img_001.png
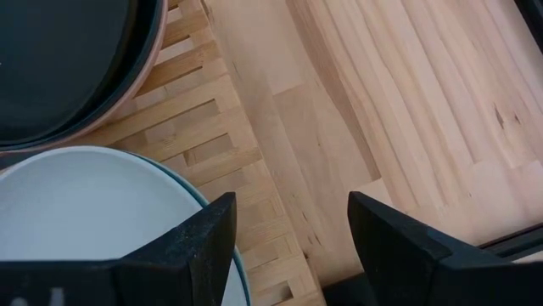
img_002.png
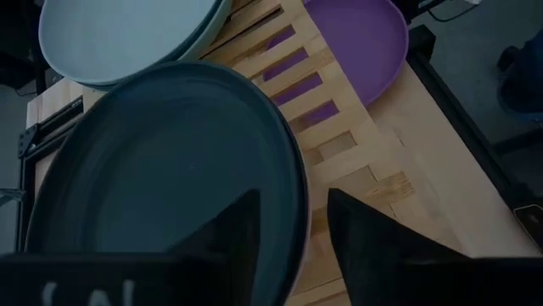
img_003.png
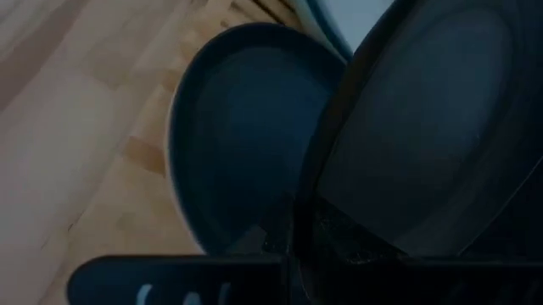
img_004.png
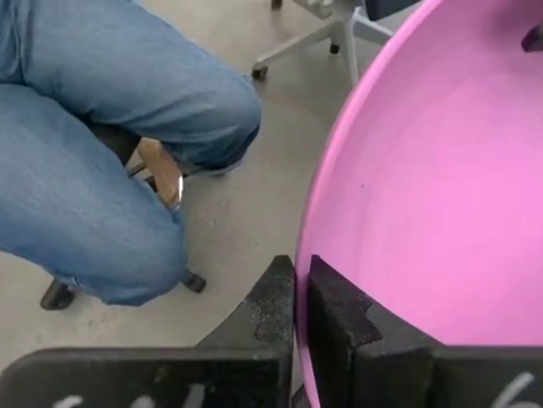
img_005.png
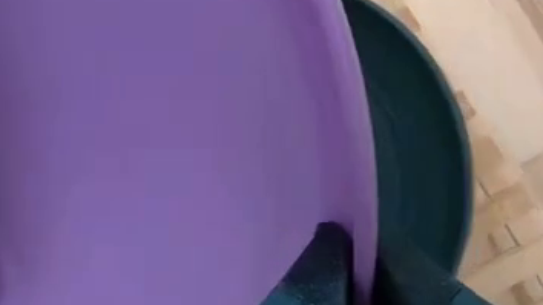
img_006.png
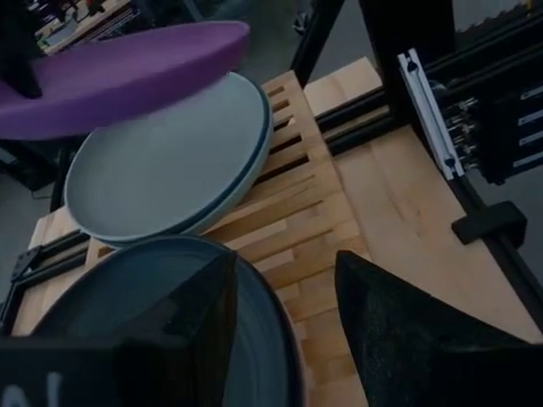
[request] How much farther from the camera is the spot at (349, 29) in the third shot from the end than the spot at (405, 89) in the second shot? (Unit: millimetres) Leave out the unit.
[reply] 747
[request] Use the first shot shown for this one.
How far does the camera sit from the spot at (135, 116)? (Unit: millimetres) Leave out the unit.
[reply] 198
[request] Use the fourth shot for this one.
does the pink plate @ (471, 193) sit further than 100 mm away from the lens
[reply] Yes
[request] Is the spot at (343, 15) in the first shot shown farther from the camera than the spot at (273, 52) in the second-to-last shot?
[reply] Yes
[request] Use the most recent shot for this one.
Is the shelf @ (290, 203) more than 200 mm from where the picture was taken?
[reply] Yes
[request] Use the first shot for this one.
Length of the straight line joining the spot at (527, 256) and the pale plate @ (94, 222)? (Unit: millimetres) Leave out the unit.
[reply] 439
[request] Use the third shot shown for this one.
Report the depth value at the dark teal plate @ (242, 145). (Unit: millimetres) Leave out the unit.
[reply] 184
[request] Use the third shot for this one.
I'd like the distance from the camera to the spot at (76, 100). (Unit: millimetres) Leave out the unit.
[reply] 290
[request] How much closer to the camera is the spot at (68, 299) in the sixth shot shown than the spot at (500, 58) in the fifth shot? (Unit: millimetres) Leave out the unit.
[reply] 152
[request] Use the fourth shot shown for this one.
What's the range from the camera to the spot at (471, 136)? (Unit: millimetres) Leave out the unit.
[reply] 134
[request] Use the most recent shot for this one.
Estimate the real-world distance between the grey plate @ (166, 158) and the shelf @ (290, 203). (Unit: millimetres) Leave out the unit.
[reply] 122
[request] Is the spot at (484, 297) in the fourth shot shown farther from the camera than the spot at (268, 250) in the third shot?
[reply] Yes
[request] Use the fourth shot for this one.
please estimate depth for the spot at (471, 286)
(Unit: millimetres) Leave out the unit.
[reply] 148
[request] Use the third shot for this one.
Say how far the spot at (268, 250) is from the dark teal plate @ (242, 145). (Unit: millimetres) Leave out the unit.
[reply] 128
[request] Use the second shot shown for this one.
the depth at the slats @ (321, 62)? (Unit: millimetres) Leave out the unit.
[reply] 206
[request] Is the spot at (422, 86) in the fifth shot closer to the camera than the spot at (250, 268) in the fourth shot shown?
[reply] Yes
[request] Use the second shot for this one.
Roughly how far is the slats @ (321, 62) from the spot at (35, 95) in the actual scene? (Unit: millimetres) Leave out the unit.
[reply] 3021
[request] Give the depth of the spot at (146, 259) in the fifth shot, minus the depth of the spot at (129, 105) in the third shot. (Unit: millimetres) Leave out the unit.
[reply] -157
